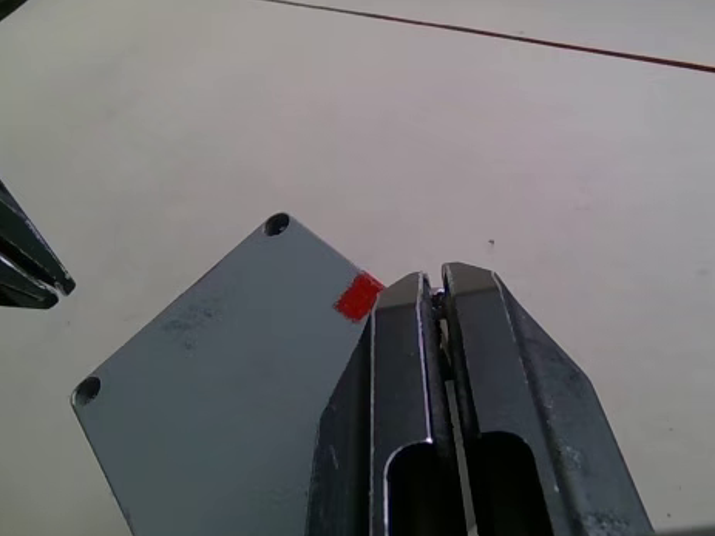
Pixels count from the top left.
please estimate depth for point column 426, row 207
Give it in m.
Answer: 0.214 meters.
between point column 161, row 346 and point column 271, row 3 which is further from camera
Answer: Point column 271, row 3.
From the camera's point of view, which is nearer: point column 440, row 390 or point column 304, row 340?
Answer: Point column 440, row 390.
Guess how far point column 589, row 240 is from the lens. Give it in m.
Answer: 0.184 meters.
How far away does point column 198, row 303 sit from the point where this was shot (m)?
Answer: 0.139 meters.
